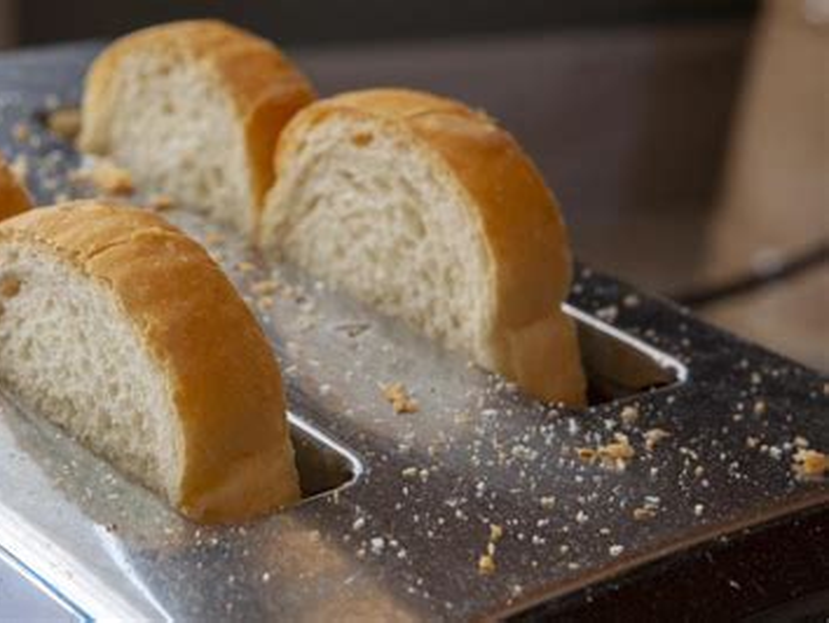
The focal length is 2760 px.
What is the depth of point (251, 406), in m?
0.61
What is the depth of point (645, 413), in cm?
65.1
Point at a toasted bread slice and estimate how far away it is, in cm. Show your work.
Position in the image: (432, 228)
Edge pixels: (293, 118), (584, 378)
Apparent span = √((584 − 293)² + (378 − 118)²) = 390 px
Actual span ≈ 9.6 cm
Depth = focal length × actual span ÷ apparent span = 2760 × 9.6 ÷ 390 = 67.9 cm
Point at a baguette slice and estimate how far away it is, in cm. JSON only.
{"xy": [134, 354], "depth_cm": 61.0}
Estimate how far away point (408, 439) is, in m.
0.63
